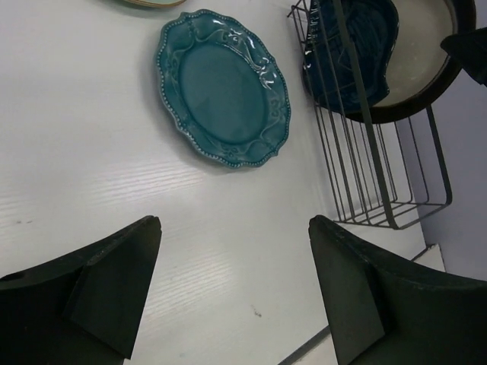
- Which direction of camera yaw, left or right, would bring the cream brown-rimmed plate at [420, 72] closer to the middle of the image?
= right
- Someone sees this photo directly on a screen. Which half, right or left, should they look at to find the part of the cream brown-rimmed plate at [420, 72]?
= right
